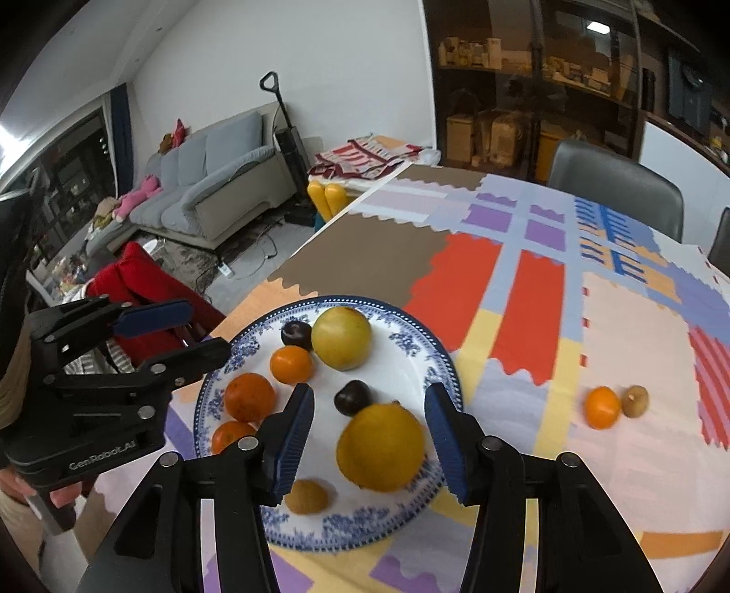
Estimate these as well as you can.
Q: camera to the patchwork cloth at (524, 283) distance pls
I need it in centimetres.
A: The camera is 27.6 cm from the patchwork cloth at (524, 283).
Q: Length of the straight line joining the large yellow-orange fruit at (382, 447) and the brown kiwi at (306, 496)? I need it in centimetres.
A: Just about 6.3 cm.
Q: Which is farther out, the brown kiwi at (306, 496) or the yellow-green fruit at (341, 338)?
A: That would be the yellow-green fruit.
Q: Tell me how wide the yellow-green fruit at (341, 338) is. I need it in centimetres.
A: 4.7 cm, roughly.
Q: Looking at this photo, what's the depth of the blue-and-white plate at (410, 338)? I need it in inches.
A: I'd say 9.2 in.
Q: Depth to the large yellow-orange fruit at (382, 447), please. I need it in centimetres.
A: It's about 14.1 cm away.
